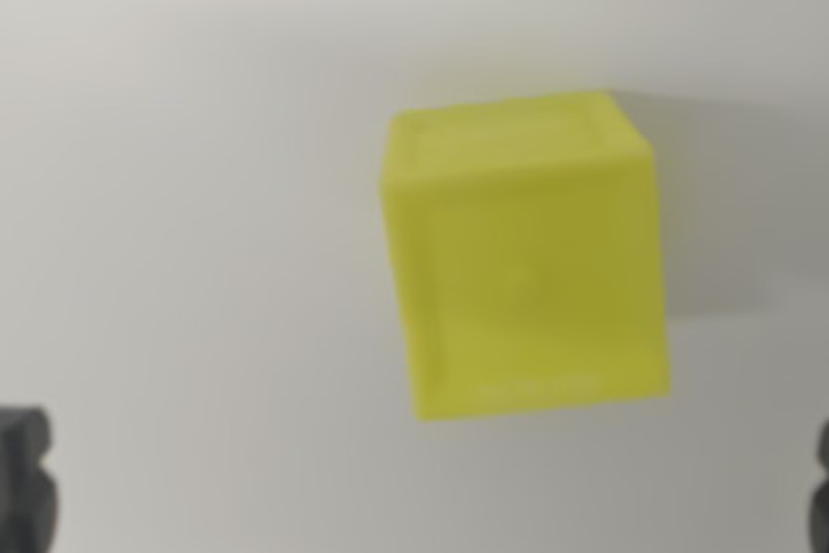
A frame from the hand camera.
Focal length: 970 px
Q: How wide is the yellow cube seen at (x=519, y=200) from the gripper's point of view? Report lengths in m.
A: 0.054 metres
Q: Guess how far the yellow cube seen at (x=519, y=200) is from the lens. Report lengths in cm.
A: 19.4 centimetres
